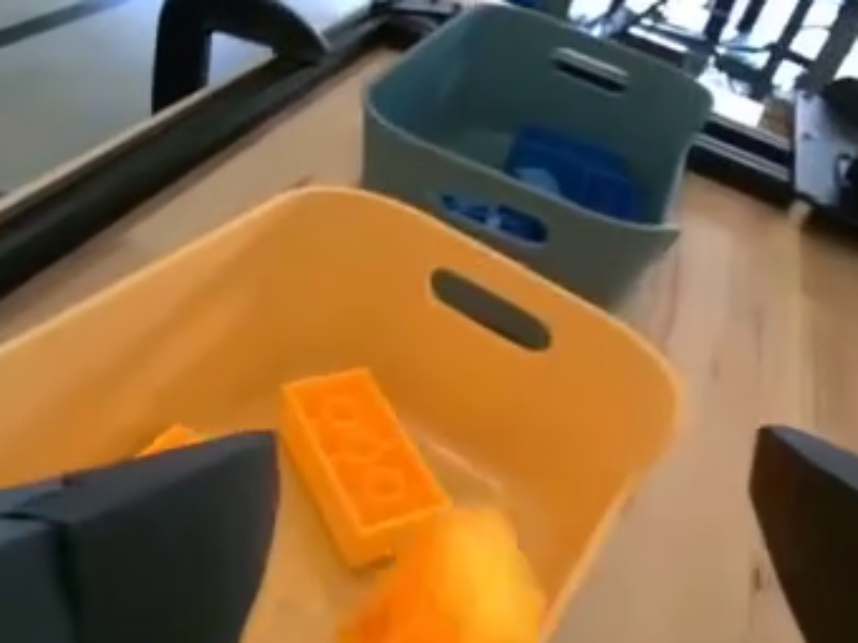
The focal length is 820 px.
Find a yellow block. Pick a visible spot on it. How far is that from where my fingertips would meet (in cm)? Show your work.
Where the fingertips would meet: pixel (521, 468), depth ~ 11.0 cm
Yellow block: pixel (362, 457), depth ~ 26.5 cm
Forward = object depth - fingertip depth = 26.5 - 11.0 = 15.5 cm
Right of the fingertips ~ -3.7 cm
Down from the fingertips ~ 2.4 cm
Straight-line distance = sqrt(forward**2 + right**2 + down**2) = sqrt(15.5**2 + (-3.7)**2 + 2.4**2) = 16.1 cm
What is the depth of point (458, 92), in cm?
47.0
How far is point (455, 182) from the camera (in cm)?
32.4
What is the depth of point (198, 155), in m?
0.400
